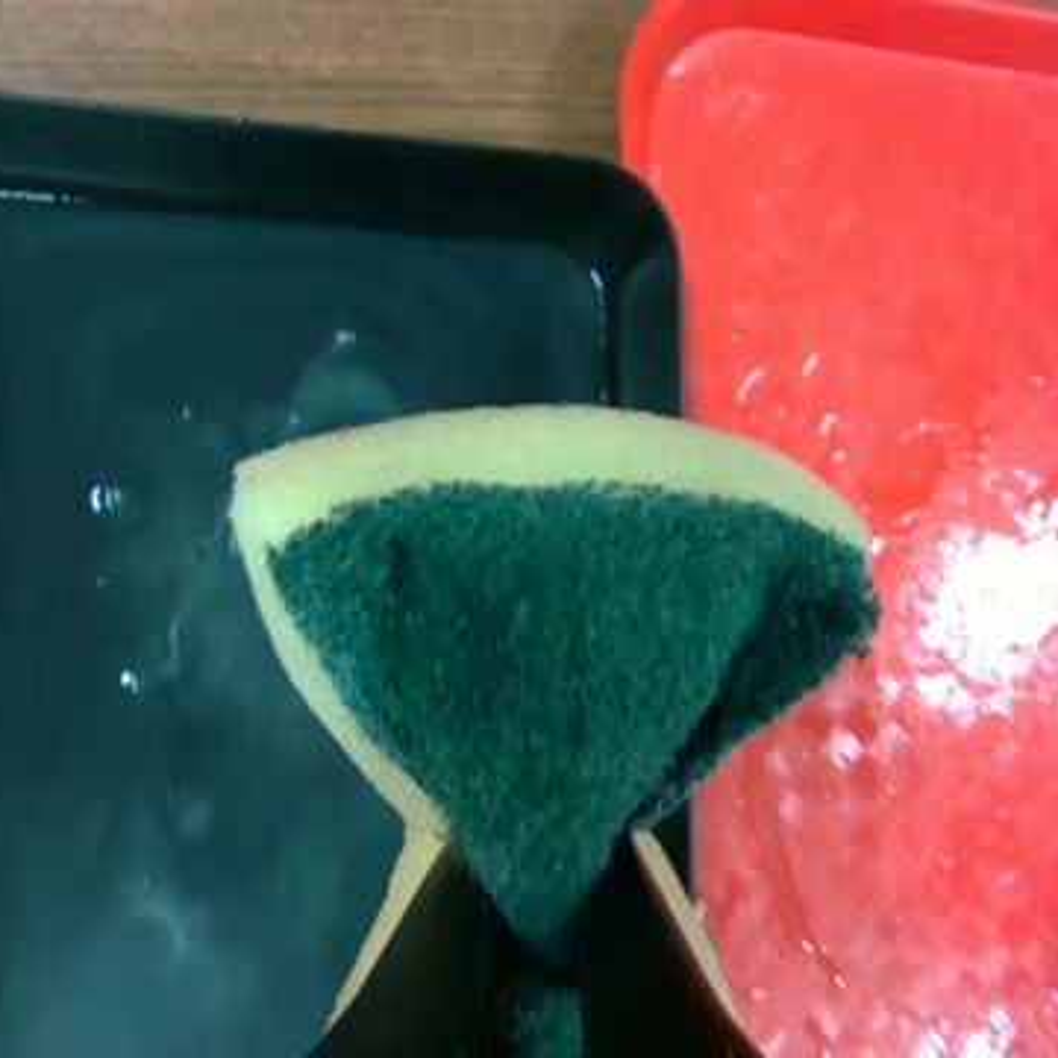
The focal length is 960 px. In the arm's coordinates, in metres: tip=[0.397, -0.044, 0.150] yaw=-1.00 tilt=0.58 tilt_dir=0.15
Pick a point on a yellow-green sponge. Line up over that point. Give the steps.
Yellow-green sponge: at (559, 633)
Where the gripper would land: (535, 868)
Gap right in the picture ~ -0.003 m
Gap up in the picture ~ 0.025 m
Picture right, in the arm's axes = (cos(yaw), sin(yaw)) = (cos(-1.00), sin(-1.00)) = (0.540, -0.841)
Picture up, in the arm's axes = (-sin(yaw), cos(yaw)) = (0.841, 0.540)
Move = gap right * picture right + gap up * picture up = -0.003 * (0.540, -0.841) + 0.025 * (0.841, 0.540) = (0.019, 0.016) m
Target = tip + move = (0.397, -0.044) + (0.019, 0.016) = (0.416, -0.028) m
Length of the move = sqrt(0.019**2 + 0.016**2) = 0.025 m
Already lined up (within 0.02 m)? 0.025 >= 0.02, so no
